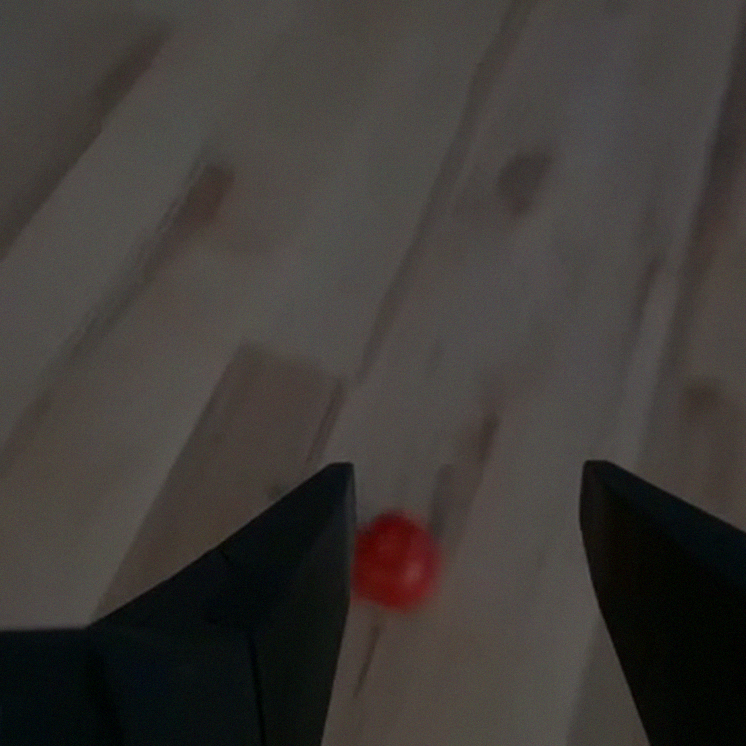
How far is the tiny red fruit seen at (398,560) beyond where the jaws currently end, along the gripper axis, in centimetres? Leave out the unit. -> 6.1
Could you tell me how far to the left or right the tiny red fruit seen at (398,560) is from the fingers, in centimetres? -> 1.2 to the left
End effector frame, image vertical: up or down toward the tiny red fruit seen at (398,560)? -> down
